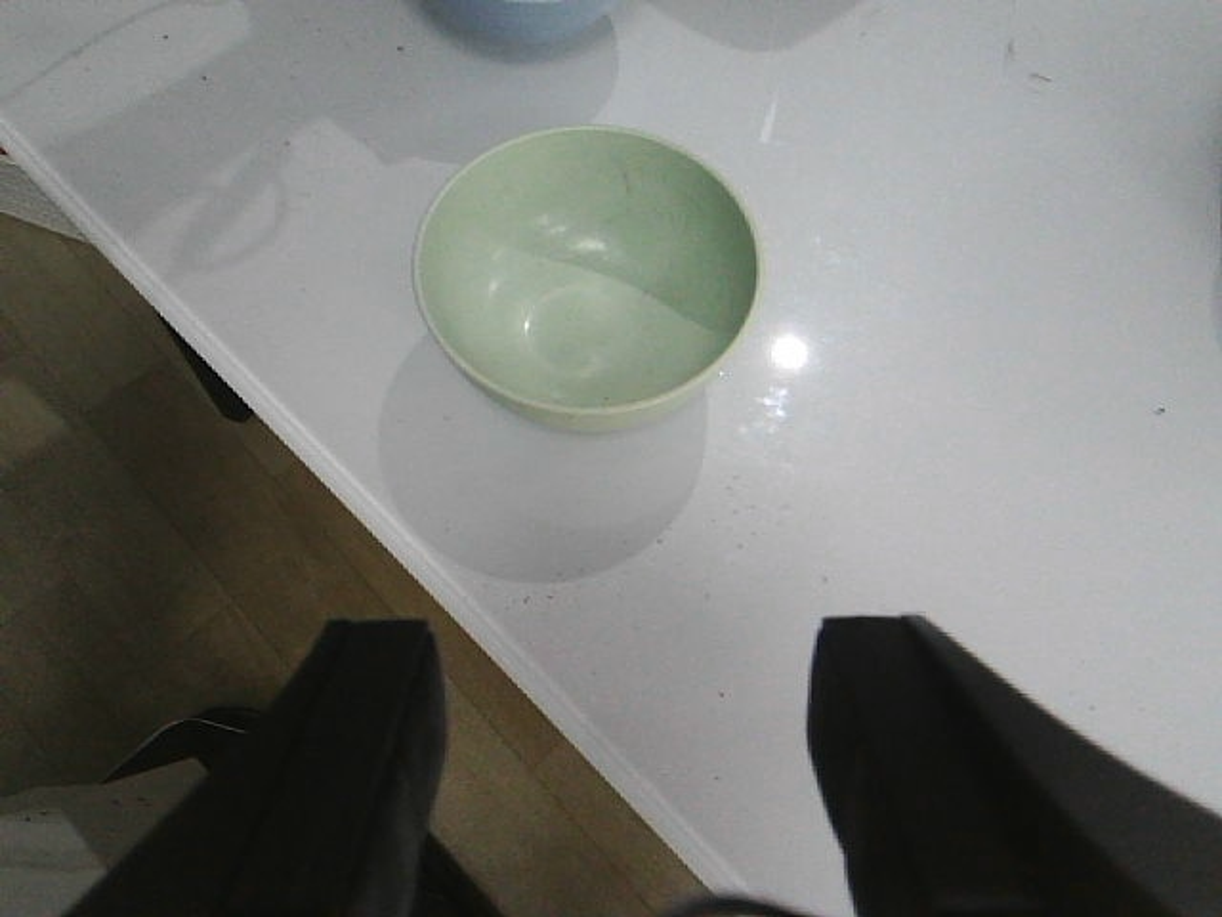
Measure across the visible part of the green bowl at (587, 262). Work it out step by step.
Physical size ~ 12.4 cm
Opposite edges: (453, 179), (714, 362)
Apparent size = sqrt((714 - 453)**2 + (362 - 179)**2) = 319 px
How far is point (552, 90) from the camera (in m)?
0.474
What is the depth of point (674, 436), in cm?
39.1
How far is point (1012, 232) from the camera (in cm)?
44.4
